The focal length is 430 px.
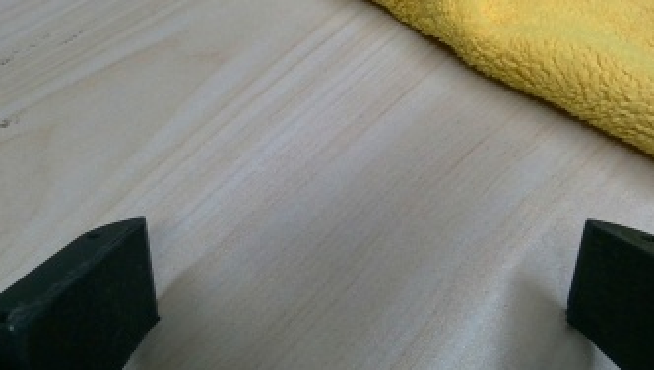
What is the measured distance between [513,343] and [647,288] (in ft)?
0.107

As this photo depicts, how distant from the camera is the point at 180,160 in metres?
0.116

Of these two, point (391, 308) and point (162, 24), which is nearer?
point (391, 308)

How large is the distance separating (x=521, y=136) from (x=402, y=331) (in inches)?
2.59

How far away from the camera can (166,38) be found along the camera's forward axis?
13.9 centimetres

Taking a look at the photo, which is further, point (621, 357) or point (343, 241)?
point (343, 241)

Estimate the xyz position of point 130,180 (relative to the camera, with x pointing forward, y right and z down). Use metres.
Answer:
(0.113, -0.052, -0.001)

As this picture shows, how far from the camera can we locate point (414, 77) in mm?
133

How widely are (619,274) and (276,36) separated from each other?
11.4 centimetres

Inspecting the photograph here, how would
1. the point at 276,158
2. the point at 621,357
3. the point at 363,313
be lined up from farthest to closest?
the point at 276,158, the point at 363,313, the point at 621,357

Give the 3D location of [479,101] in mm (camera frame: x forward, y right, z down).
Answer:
(128, 45, -25)

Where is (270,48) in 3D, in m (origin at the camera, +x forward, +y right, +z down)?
(0.138, -0.018, -0.043)

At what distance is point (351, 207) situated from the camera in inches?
4.34

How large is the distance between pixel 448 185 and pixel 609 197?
4.2 centimetres

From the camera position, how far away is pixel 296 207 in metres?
0.110

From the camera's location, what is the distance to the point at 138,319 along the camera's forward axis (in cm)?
7.7

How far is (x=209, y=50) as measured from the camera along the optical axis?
137 mm

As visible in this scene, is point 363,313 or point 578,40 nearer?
point 363,313

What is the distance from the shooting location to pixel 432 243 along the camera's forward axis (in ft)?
0.346

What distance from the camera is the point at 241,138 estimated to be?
12.0 centimetres

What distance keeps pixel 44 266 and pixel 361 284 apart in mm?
64

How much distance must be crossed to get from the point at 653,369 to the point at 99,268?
0.091 m

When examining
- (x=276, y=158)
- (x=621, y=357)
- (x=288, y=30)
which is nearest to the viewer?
(x=621, y=357)
